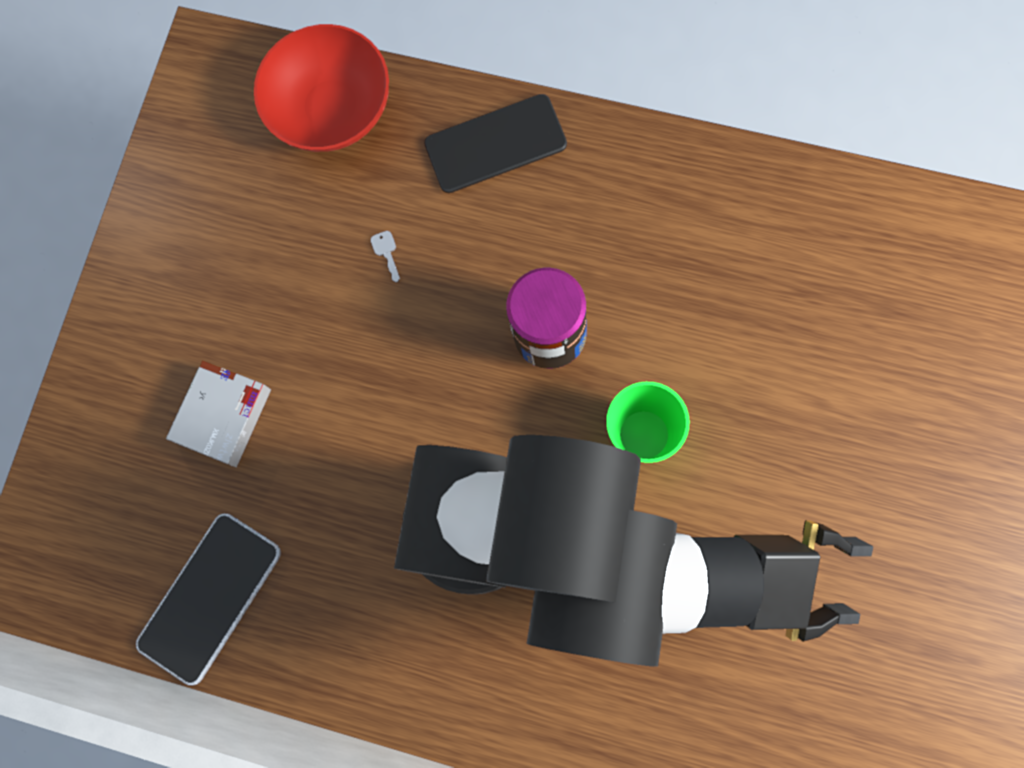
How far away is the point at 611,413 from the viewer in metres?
1.009

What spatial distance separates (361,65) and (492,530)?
0.587 metres

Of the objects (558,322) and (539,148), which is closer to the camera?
(558,322)

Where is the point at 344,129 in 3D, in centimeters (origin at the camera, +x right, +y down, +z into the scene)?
(-18.1, -27.4, 116.7)

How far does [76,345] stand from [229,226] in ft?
0.667

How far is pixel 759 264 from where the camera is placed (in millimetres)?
1108

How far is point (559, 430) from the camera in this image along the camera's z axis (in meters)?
1.086

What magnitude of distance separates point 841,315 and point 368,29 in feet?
4.000

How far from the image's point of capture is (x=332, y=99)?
117.6 centimetres

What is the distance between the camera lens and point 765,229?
1.115 m

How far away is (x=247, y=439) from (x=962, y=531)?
71.0 centimetres

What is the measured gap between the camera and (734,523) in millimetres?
1055

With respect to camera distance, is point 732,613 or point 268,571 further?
point 268,571

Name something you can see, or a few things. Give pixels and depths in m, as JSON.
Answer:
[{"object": "box", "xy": [219, 413], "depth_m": 1.086}, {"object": "can", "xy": [547, 317], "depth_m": 0.998}]

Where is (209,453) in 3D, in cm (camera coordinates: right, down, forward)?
(-30.1, 6.9, 107.8)

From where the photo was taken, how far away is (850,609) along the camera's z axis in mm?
921

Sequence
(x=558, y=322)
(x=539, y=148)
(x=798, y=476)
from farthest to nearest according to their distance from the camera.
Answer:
(x=539, y=148) > (x=798, y=476) > (x=558, y=322)

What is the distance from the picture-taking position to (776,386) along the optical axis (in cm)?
108.0
